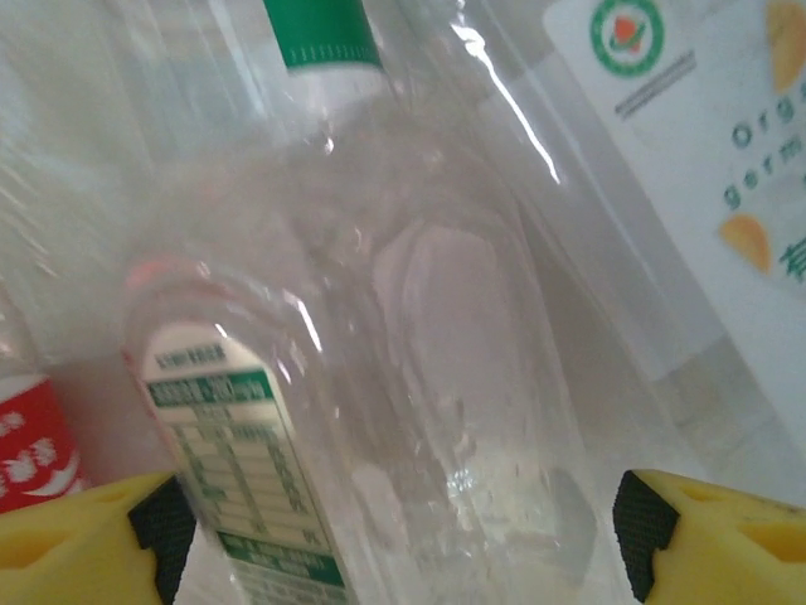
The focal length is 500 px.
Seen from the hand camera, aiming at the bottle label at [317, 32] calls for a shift up.
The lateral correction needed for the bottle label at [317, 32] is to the left.
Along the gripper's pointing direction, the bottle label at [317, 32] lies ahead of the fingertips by 6 centimetres.
